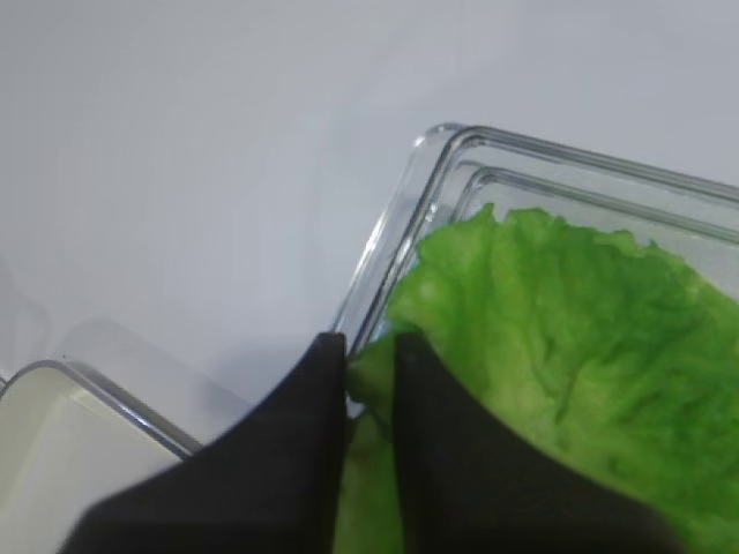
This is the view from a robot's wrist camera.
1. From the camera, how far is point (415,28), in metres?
0.257 metres.
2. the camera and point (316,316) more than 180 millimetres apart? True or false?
True.
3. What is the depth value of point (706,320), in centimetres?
14.9 centimetres.
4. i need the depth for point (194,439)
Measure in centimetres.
24.1 centimetres.
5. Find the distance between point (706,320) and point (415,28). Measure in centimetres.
17.6 centimetres.
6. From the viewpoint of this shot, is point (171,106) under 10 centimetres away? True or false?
False.
